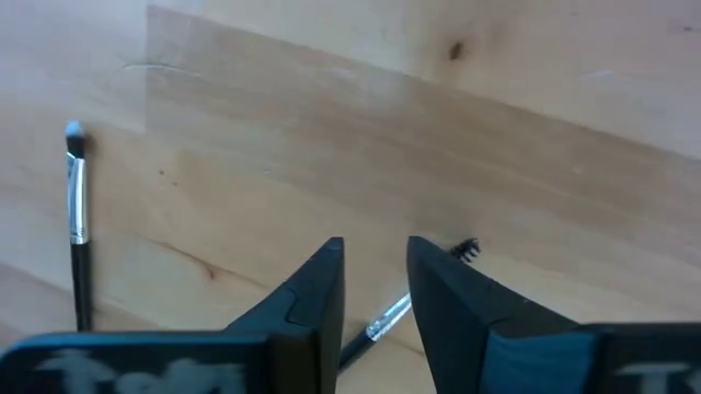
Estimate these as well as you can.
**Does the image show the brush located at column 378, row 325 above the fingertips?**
No.

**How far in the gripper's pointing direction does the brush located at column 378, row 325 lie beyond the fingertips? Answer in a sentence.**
Looking down the gripper's axis, the fingertips are behind the brush located at column 378, row 325 by 9 millimetres.

